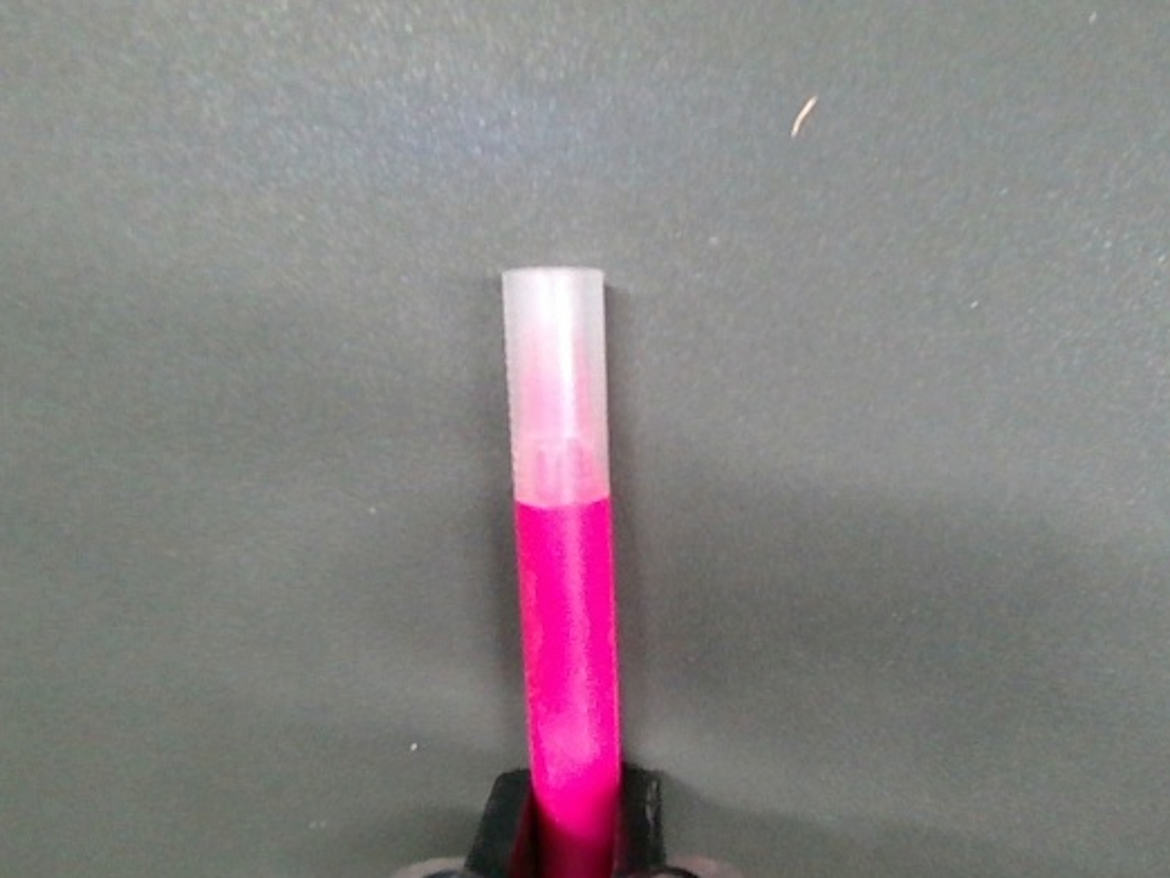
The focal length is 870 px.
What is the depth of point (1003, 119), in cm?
13.3
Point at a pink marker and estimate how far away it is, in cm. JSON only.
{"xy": [570, 684], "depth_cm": 13.3}
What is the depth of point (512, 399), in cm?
12.8
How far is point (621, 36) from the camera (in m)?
0.13
